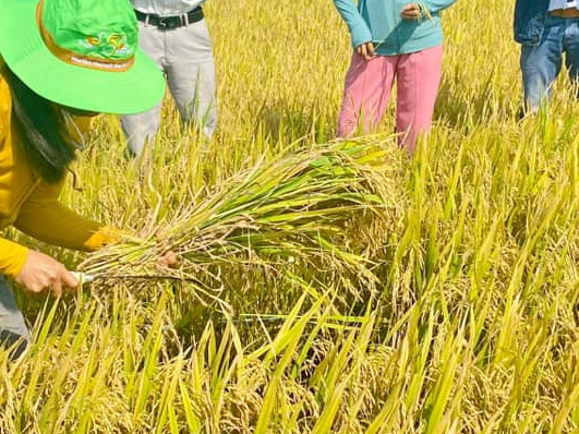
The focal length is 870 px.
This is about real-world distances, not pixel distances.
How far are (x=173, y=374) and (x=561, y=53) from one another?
2763 mm

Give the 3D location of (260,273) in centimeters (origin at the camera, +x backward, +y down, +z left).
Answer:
(-216, 14, 7)

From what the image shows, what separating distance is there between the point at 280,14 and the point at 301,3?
0.73m

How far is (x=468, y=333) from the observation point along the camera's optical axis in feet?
6.97

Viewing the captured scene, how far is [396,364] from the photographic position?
6.07 ft

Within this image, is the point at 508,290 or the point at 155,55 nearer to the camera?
the point at 508,290

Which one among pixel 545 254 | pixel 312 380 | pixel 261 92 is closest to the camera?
pixel 312 380

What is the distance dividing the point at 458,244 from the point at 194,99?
1457mm

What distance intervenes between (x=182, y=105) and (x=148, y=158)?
34.1 inches

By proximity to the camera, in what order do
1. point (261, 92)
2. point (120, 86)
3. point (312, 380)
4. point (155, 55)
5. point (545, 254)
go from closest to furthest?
point (120, 86) < point (312, 380) < point (545, 254) < point (155, 55) < point (261, 92)

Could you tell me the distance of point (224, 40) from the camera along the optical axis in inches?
242

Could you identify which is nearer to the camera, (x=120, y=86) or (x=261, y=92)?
(x=120, y=86)

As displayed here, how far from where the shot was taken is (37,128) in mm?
1627

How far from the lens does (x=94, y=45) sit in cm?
156

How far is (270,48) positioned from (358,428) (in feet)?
14.3

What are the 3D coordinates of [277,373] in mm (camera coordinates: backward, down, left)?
(-1708, 307, 24)

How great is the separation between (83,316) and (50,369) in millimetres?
284

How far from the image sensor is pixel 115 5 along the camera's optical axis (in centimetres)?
157

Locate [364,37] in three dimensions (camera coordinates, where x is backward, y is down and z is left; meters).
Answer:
(-3.34, -0.69, -0.29)

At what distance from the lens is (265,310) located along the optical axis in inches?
88.2

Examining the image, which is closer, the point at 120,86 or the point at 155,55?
the point at 120,86

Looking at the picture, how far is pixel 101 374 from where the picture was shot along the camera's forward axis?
170 centimetres

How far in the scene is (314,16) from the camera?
735 centimetres
